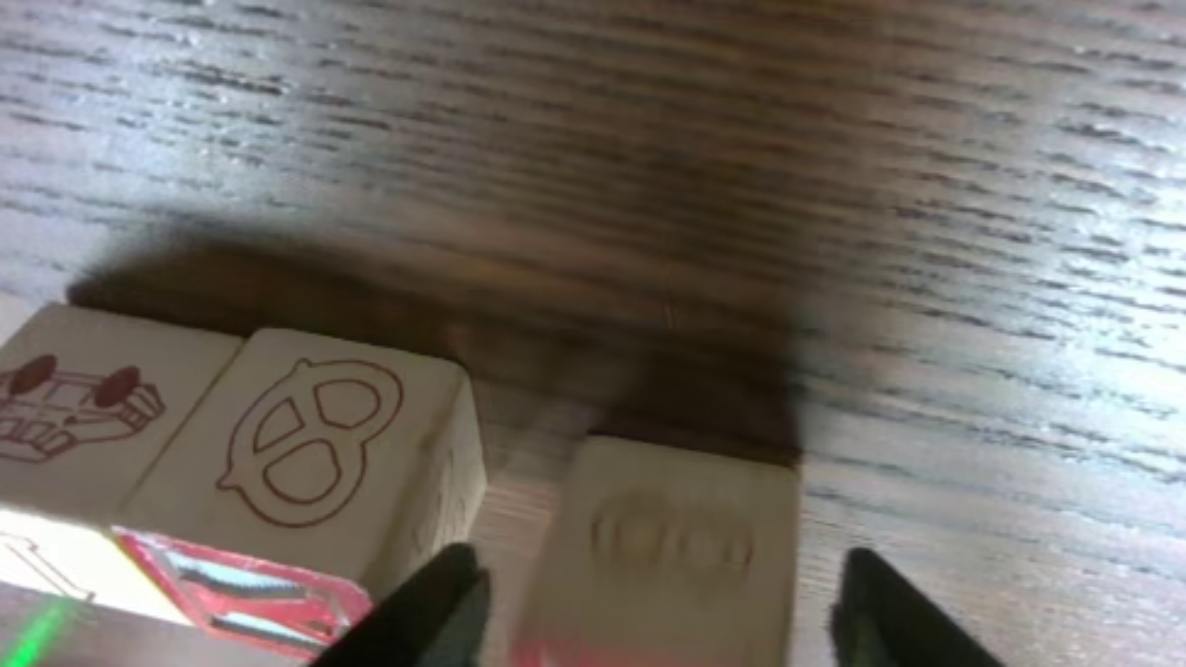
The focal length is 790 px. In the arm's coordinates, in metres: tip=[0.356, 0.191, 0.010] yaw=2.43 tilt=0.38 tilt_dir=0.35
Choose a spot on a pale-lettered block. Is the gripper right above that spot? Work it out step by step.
Pale-lettered block: at (25, 458)
Where the gripper would land: (653, 586)
Error right in the picture ≈ -0.072 m
Error up in the picture ≈ 0.015 m
Picture right, in the arm's axes = (cos(yaw), sin(yaw)) = (cos(2.43), sin(2.43)) = (-0.757, 0.653)
Picture up, in the arm's axes = (-sin(yaw), cos(yaw)) = (-0.653, -0.757)
Move = error right · picture right + error up · picture up = -0.072 · (-0.757, 0.653) + 0.015 · (-0.653, -0.757) = (0.045, -0.058) m
Target = tip + move = (0.356, 0.191) + (0.045, -0.058) = (0.401, 0.133) m
Length of the move = √(0.045² + (-0.058)²) = 0.073 m
Lined up (within 0.02 m)? 0.073 ≥ 0.02, so no
